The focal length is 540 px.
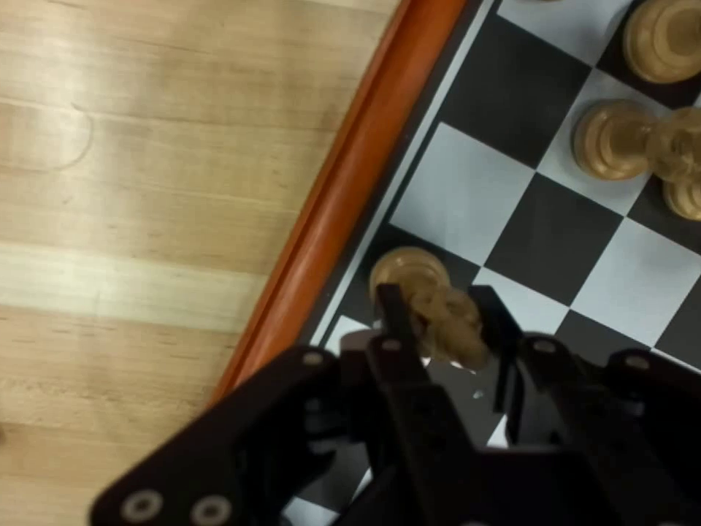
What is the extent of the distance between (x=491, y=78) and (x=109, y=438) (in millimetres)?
215

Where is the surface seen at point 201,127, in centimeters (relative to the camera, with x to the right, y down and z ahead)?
(-5.7, -5.2, 20.5)

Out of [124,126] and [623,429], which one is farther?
[124,126]

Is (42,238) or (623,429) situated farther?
(42,238)

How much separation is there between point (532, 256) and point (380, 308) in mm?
81

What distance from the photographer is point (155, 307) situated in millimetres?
221

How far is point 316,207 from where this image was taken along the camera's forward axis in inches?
7.97

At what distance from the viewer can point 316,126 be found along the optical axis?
0.680ft

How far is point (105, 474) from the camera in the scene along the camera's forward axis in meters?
0.238

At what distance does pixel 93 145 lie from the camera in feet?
0.670

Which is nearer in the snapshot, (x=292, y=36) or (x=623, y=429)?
(x=623, y=429)

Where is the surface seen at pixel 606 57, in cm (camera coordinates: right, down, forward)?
(8.9, -7.1, 18.8)

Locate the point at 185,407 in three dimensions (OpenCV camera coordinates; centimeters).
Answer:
(-7.2, 6.3, 23.3)

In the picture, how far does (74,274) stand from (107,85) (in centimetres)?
7.6

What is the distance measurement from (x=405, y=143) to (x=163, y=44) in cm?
9.7

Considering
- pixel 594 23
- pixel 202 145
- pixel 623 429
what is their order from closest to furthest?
pixel 623 429 < pixel 594 23 < pixel 202 145

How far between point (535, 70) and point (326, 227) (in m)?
0.092

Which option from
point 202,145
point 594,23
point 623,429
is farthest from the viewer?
point 202,145

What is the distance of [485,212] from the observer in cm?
19.9

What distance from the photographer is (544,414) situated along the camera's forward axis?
0.105 metres

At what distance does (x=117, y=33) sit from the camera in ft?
0.642

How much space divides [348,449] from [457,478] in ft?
0.499

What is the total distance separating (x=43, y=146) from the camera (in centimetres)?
20.3
